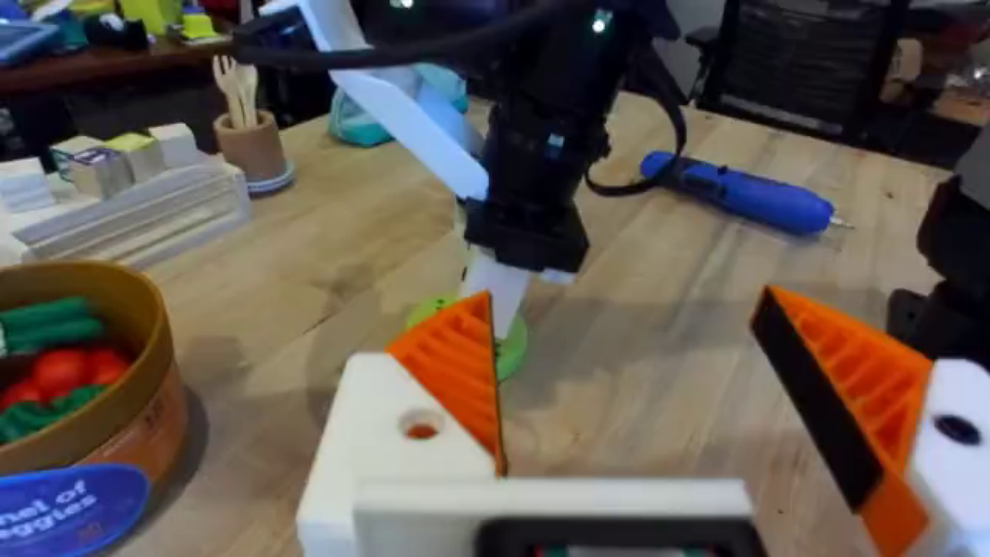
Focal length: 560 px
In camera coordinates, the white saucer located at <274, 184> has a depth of 58.1 centimetres.
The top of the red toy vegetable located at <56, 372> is 6.9 centimetres above the table.
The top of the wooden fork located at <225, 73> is 11.3 centimetres above the table.
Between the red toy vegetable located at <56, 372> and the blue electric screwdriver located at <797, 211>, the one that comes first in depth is the red toy vegetable.
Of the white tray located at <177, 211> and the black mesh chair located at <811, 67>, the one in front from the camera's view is the white tray.
